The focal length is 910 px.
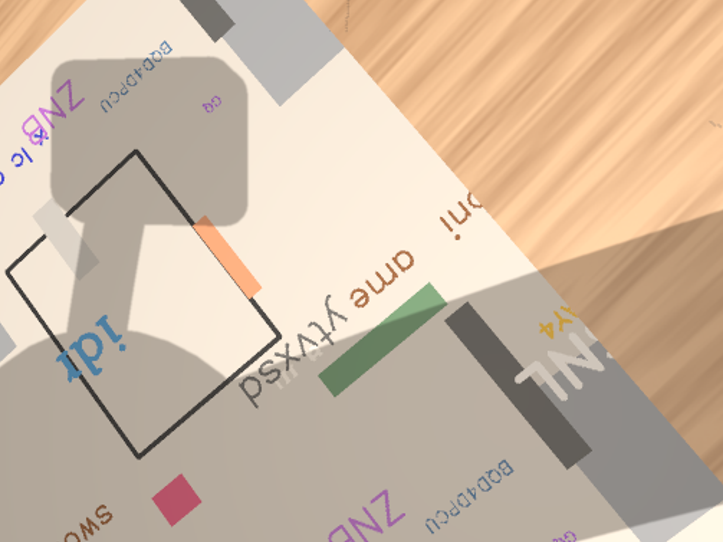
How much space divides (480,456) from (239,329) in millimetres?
69

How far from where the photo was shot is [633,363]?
215mm

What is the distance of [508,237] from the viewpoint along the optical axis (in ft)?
0.731

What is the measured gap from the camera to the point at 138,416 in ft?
0.788

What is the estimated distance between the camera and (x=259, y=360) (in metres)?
0.234

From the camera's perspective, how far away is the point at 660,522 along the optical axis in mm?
211

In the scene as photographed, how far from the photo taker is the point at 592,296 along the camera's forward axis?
21.8 centimetres

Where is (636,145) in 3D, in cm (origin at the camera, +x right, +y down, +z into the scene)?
(6.4, -2.9, 21.8)

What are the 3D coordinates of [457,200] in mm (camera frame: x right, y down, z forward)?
(24, -17, 226)

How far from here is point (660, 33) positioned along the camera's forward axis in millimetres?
219

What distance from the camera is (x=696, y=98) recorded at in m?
0.216

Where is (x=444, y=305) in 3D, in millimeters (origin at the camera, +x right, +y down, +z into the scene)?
(20, 9, 225)

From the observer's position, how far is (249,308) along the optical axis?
0.773ft
